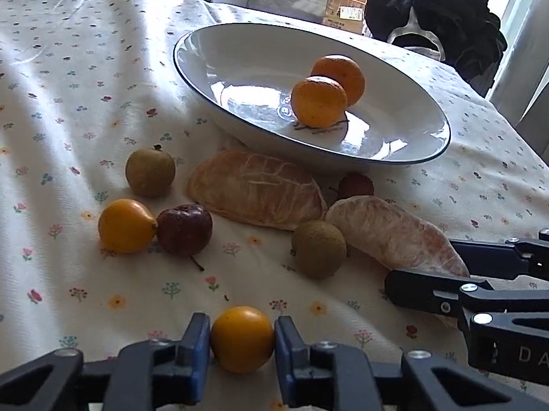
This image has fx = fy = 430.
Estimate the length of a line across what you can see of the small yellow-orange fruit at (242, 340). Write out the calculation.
Physical span ≈ 2.5 cm
Endpoints: (242, 305), (242, 374)
Apparent span = 374 - 305 = 69 px
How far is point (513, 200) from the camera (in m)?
0.30
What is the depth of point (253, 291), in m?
0.19
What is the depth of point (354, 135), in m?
0.30
